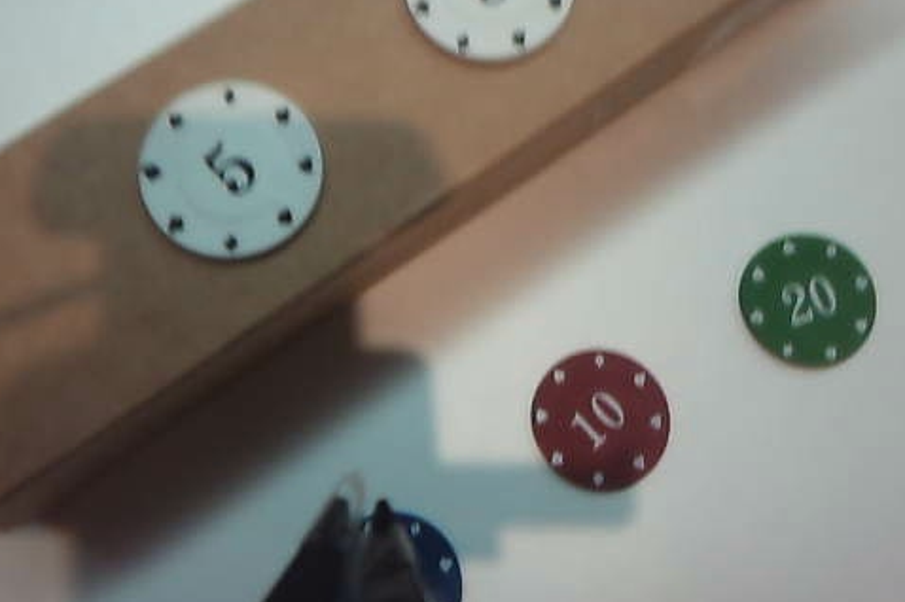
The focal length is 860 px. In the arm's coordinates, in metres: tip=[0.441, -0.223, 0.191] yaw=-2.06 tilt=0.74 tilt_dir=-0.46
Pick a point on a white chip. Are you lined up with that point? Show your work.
White chip: at (231, 156)
Going straight down, the gripper lands at: (414, 450)
Error right in the picture ≈ -0.038 m
Error up in the picture ≈ 0.063 m
Picture right, in the arm's axes = (cos(yaw), sin(yaw)) = (cos(-2.06), sin(-2.06)) = (-0.470, -0.883)
Picture up, in the arm's axes = (-sin(yaw), cos(yaw)) = (0.883, -0.470)
Move = error right * picture right + error up * picture up = -0.038 * (-0.470, -0.883) + 0.063 * (0.883, -0.470) = (0.073, 0.004) m
New position = tip + move = (0.441, -0.223) + (0.073, 0.004) = (0.514, -0.219) m
Distance to move = sqrt(0.073^2 + 0.004^2) = 0.073 m
Lined up (within 0.02 m)? 0.073 >= 0.02, so no
